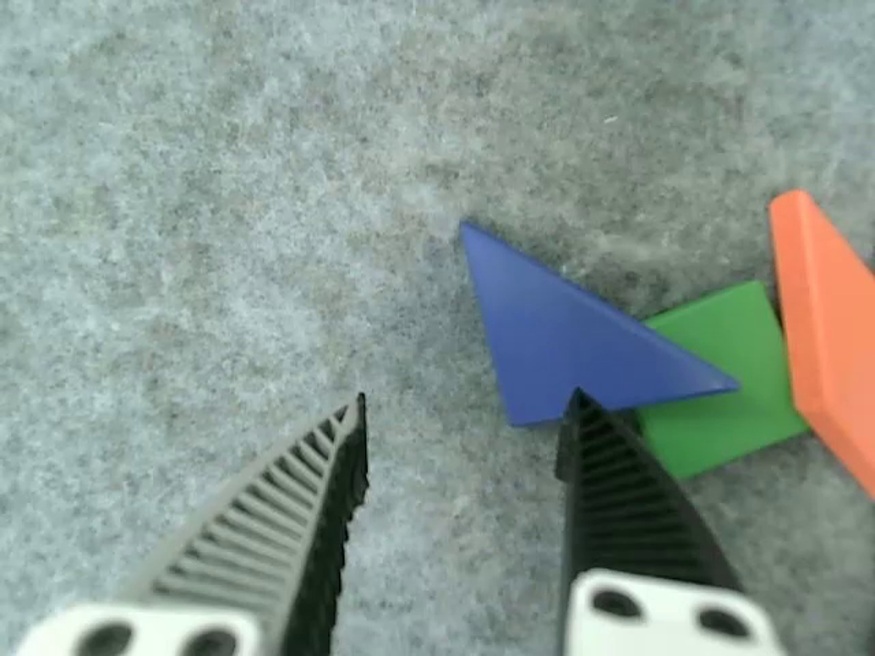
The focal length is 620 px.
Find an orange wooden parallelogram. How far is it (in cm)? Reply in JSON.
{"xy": [827, 328], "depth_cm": 13.0}
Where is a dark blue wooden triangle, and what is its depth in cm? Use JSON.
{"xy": [568, 336], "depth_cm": 13.3}
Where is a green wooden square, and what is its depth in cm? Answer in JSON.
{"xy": [755, 358], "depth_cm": 13.6}
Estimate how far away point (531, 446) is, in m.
0.15
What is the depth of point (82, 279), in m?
0.15
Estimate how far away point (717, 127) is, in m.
0.15
